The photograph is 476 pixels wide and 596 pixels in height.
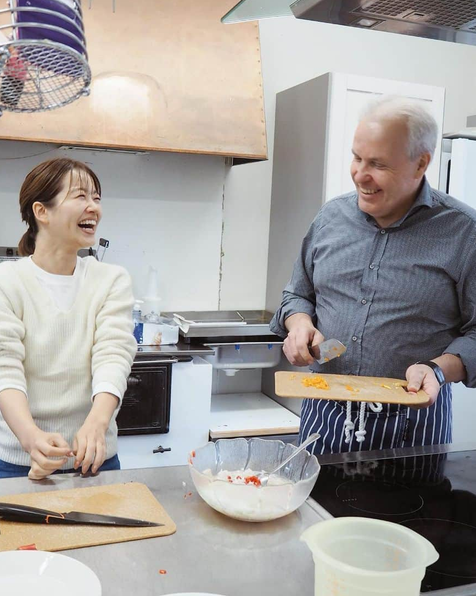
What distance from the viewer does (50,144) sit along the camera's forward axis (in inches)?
114

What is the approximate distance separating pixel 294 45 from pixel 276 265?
1148 mm

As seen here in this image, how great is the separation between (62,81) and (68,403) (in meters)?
0.84

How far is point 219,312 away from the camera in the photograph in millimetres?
3398

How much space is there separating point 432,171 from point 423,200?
150cm

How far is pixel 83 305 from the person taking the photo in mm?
1588

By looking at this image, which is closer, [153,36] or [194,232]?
[153,36]

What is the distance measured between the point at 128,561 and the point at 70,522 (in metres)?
0.15

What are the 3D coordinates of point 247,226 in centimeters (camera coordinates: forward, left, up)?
(346, -5, 38)

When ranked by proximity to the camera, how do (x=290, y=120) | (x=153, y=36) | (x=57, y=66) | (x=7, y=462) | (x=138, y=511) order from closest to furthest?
(x=57, y=66) < (x=138, y=511) < (x=7, y=462) < (x=153, y=36) < (x=290, y=120)

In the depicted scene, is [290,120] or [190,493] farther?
[290,120]

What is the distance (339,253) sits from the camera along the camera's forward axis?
181 cm

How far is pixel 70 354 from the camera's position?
1.55 meters

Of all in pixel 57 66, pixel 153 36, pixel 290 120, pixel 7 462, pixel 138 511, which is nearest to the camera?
pixel 57 66

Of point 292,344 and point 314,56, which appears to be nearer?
point 292,344

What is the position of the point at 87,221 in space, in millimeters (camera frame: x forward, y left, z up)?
(1632, 378, 191)

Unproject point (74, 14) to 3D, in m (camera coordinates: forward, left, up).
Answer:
(0.86, 0.22, 0.37)

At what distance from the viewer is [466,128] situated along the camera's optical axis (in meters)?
3.24

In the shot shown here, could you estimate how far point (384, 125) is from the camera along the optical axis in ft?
5.30

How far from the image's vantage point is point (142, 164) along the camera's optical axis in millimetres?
3196

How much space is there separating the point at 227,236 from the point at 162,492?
2.33 m

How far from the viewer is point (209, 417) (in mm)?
2881

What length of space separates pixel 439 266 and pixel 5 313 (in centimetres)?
106
